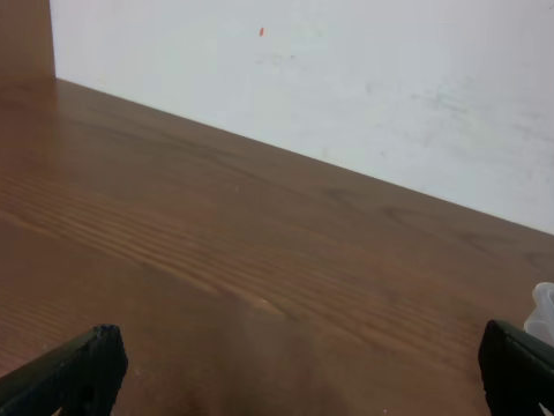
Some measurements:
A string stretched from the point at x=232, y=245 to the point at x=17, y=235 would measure one hundred ninety-one millimetres.
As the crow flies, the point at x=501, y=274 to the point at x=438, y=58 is two hundred ninety-six millimetres.
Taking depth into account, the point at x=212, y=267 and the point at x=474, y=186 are four hundred thirty-six millimetres apart.
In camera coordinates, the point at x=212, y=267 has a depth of three hundred fifty-six millimetres.
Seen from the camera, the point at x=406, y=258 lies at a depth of four hundred thirty-seven millimetres.
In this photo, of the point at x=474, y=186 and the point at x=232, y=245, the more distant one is the point at x=474, y=186.
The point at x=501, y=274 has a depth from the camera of four hundred forty-nine millimetres.
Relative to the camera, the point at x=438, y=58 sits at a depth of four hundred ninety-nine millimetres.
